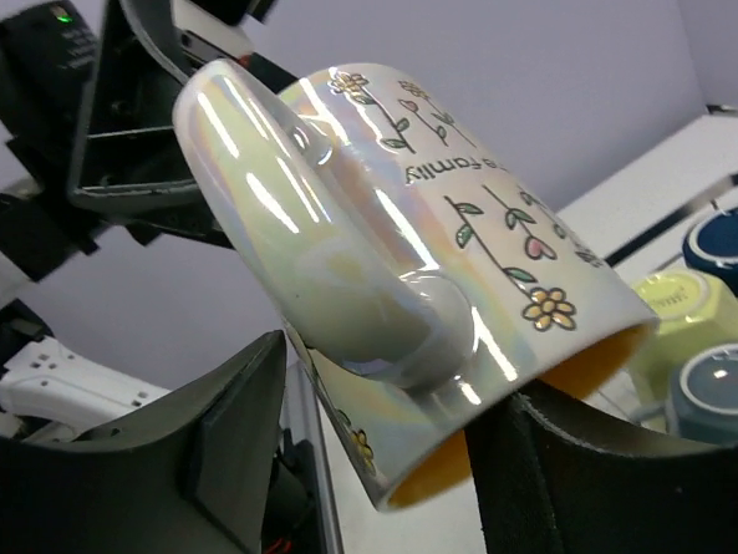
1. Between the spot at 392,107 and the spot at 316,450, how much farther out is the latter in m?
Looks like 0.449 m.
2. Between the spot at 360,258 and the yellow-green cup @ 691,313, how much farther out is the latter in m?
Looks like 0.197 m.
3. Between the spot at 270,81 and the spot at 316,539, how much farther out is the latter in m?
Looks like 0.213 m.
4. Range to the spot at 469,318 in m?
Roughly 0.095 m from the viewpoint.
